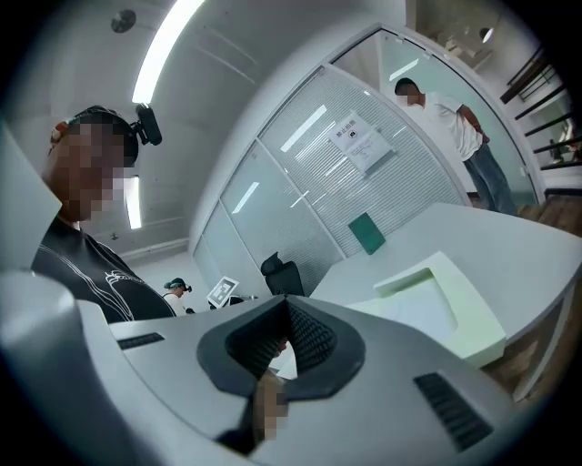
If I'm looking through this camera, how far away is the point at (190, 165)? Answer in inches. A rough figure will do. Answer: 89 in
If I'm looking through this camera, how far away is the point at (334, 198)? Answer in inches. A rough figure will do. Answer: 44 in
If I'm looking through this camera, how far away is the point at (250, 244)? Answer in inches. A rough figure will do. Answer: 70 in
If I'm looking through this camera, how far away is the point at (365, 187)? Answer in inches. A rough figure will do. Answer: 39 in
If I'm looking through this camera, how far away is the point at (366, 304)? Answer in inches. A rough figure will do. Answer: 16 in
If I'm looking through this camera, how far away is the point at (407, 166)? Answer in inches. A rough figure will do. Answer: 31 in
